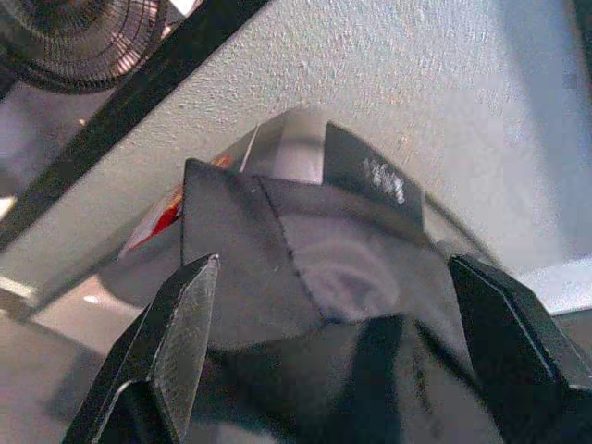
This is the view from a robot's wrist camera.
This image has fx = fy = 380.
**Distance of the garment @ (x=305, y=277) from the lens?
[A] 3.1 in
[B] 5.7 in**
B

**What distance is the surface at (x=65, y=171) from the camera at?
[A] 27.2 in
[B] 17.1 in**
B

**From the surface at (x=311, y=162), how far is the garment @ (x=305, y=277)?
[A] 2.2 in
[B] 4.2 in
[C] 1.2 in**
B

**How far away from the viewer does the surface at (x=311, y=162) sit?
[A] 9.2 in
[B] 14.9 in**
A

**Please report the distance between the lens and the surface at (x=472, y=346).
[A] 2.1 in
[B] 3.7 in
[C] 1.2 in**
B

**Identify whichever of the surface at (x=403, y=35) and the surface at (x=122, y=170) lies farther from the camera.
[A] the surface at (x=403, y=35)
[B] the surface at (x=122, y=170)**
B

